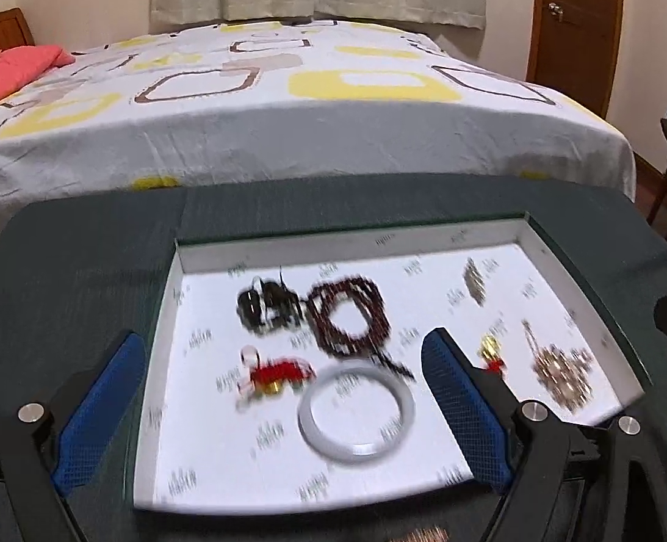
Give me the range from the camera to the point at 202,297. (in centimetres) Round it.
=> That's 28 cm.
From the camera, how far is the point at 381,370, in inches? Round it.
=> 9 in.
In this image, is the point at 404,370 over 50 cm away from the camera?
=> No
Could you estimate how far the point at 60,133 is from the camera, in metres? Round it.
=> Looks like 0.43 m.
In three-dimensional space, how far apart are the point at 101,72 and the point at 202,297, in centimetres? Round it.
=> It comes to 93 cm.
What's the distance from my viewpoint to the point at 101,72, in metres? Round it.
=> Looks like 0.79 m.
